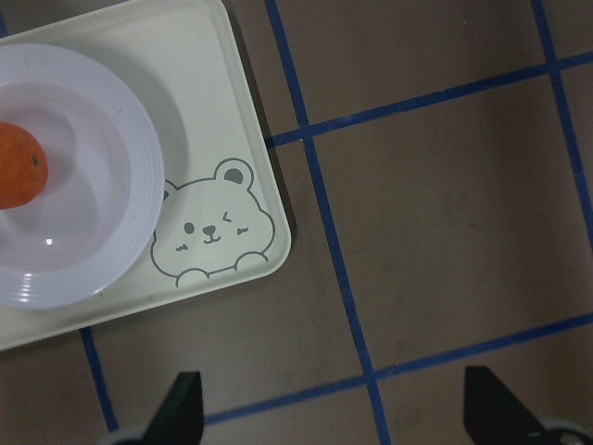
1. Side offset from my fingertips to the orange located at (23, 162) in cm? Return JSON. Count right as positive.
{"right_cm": -23.3}
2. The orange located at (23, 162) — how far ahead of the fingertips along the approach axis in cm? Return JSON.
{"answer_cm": 19.2}
